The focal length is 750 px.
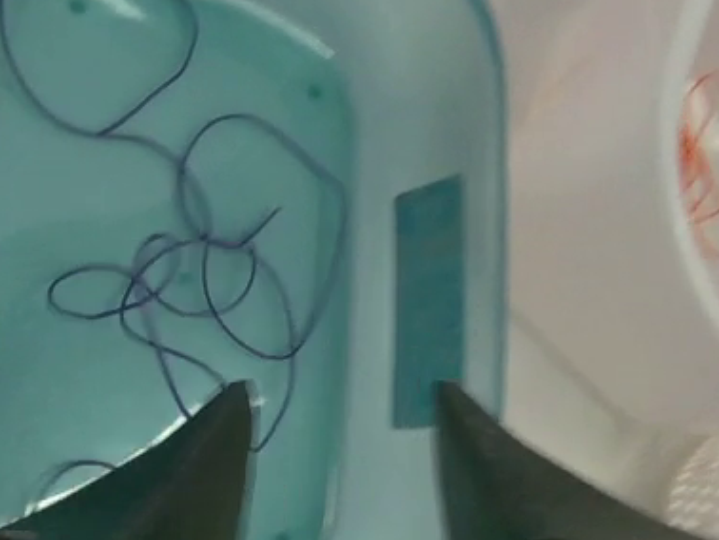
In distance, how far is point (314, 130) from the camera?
40.8 cm

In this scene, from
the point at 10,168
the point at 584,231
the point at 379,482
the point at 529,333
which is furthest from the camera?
the point at 529,333

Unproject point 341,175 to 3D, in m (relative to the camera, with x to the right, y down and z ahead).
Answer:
(-0.010, -0.051, 0.412)

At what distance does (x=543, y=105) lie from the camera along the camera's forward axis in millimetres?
489

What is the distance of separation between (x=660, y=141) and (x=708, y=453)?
0.949 ft

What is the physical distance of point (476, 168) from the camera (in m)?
0.37

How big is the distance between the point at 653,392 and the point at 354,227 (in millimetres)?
208

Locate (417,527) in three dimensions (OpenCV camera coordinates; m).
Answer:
(0.027, 0.119, 0.337)

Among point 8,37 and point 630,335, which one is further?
point 630,335

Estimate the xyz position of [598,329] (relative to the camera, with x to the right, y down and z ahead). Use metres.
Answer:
(0.136, 0.035, 0.427)

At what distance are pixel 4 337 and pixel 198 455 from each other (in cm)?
23.3

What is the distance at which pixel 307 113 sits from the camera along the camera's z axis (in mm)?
407

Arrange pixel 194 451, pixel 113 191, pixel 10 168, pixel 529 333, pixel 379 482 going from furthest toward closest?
1. pixel 529 333
2. pixel 379 482
3. pixel 113 191
4. pixel 10 168
5. pixel 194 451

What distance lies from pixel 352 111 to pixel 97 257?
0.551ft

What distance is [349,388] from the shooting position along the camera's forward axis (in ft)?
1.27

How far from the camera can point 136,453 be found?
12.65 inches

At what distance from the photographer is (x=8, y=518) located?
0.944 ft

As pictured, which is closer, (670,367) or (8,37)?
(8,37)

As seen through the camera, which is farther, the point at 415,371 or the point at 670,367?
the point at 670,367

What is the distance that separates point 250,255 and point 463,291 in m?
0.11

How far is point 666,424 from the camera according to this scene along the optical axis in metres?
0.49

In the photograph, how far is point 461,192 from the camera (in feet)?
1.22

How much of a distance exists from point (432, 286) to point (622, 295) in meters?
0.10
